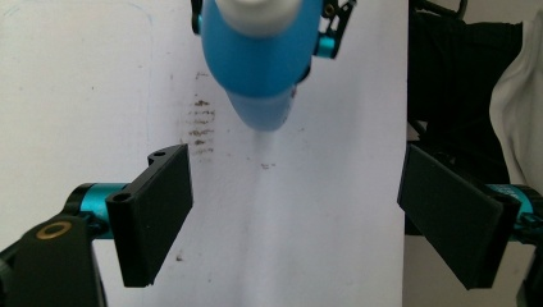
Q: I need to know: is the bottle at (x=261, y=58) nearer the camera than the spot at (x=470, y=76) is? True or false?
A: true
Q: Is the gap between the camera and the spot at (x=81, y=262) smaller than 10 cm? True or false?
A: true
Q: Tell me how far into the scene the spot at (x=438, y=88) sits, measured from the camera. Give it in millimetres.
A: 419
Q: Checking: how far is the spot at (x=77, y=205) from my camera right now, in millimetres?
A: 76
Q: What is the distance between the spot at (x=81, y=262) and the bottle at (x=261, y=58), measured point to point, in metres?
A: 0.090
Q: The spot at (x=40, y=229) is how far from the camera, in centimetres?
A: 6.3
